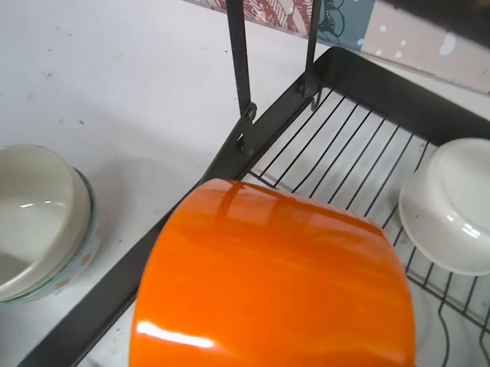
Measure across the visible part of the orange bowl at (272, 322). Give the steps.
True size ≈ 7.6 cm
Edges: (134, 322), (413, 322)
Size in the image = 413 − 134 = 279 px
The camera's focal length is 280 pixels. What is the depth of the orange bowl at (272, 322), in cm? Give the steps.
Depth = focal length × true size ÷ size in the image = 280 × 7.6 ÷ 279 = 7.6 cm
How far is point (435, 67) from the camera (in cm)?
41.4
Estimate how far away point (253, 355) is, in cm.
7.1
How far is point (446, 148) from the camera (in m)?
0.241
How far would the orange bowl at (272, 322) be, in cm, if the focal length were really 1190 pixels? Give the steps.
Depth = focal length × true size ÷ size in the image = 1190 × 7.6 ÷ 279 = 32.4 cm
